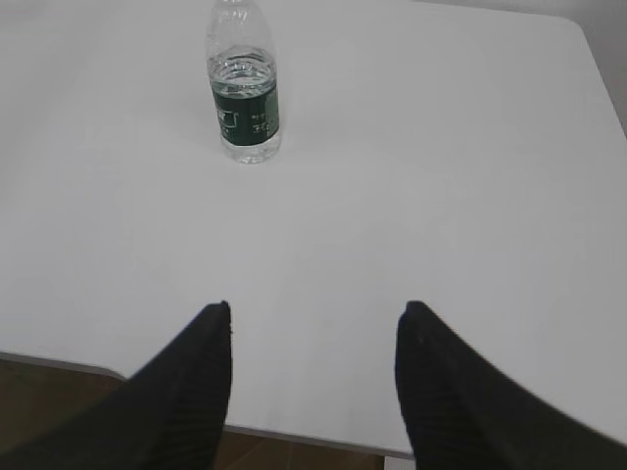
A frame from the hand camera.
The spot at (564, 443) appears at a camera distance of 2.5 in.
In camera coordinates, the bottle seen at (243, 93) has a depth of 15.9 in.
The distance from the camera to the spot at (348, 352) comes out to 14.0 in.
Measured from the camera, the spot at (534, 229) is 17.2 in away.
